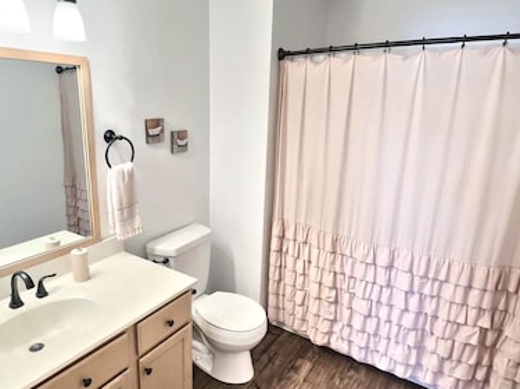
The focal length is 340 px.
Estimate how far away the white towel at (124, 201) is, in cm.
173.9
